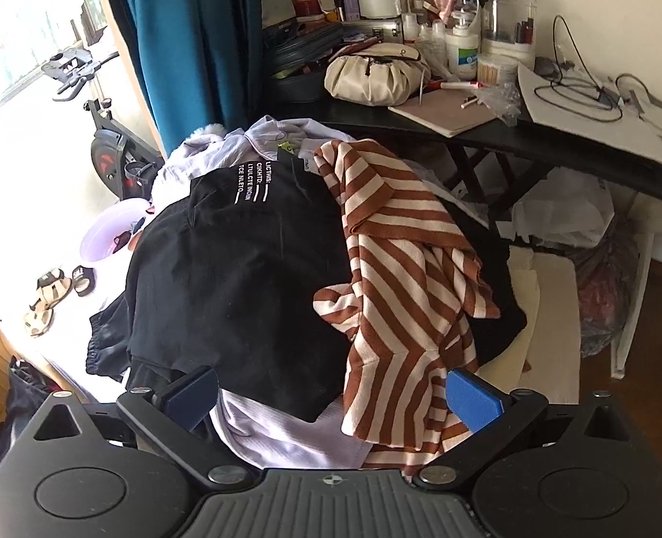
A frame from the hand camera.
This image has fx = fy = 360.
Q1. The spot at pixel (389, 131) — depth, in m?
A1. 0.714 m

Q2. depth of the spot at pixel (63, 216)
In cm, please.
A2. 158.3 cm

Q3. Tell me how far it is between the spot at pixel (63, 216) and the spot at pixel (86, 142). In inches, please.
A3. 16.9 in

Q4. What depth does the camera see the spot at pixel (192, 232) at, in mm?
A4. 485 mm

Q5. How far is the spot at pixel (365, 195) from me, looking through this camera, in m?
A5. 0.473 m

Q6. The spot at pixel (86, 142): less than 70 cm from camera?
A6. no

